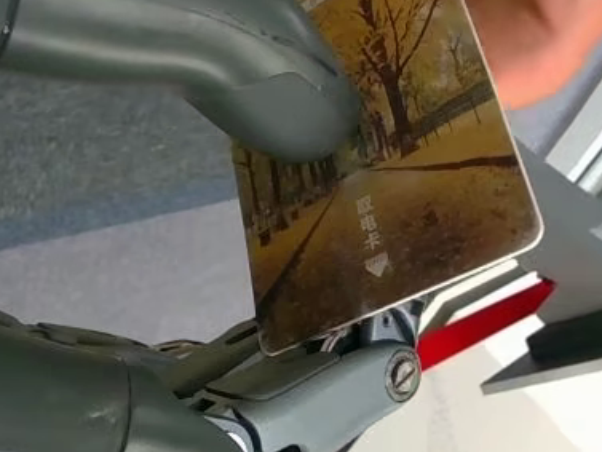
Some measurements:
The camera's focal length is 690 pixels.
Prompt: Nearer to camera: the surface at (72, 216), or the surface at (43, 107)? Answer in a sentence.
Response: The nearer one is the surface at (43, 107).

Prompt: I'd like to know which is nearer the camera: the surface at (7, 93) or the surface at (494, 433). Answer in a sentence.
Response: The surface at (7, 93) sits closer.

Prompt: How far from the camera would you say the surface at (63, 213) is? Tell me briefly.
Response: 5.4 ft or so.

